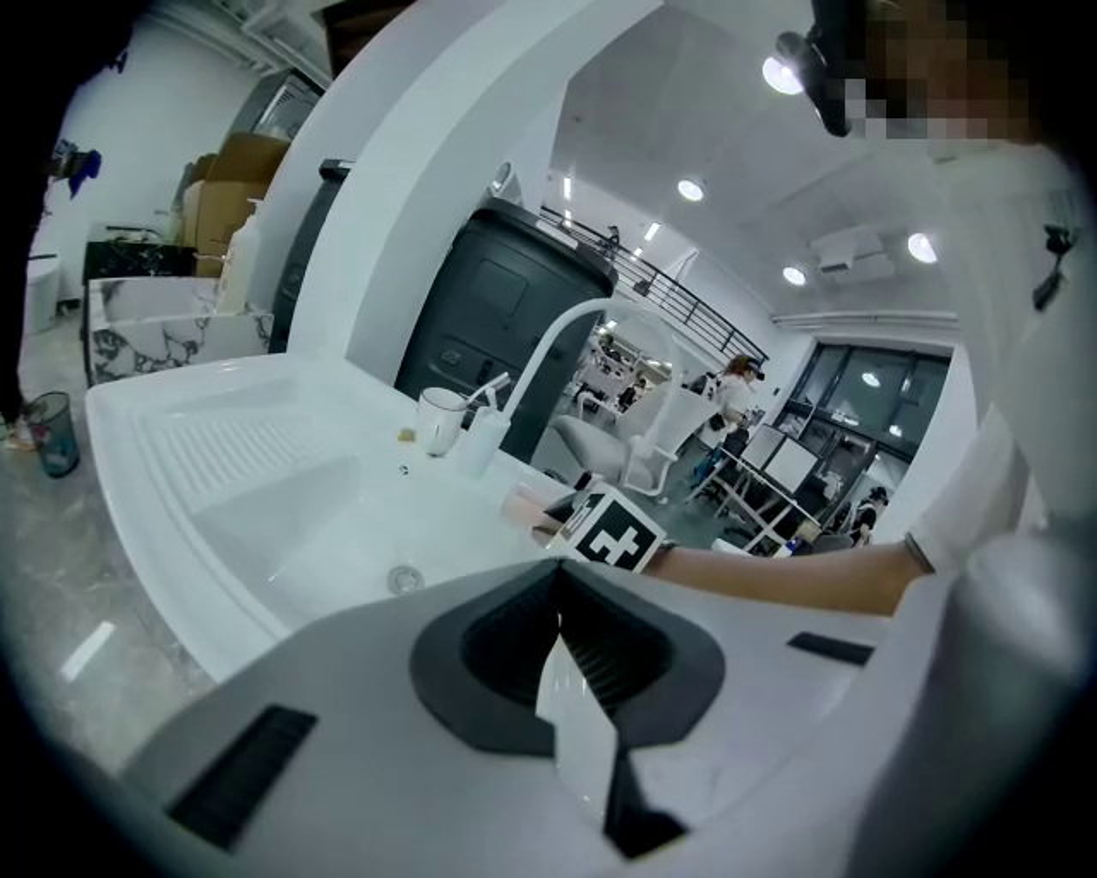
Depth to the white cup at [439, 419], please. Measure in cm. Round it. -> 37 centimeters.
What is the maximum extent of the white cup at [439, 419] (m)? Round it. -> 0.11 meters.
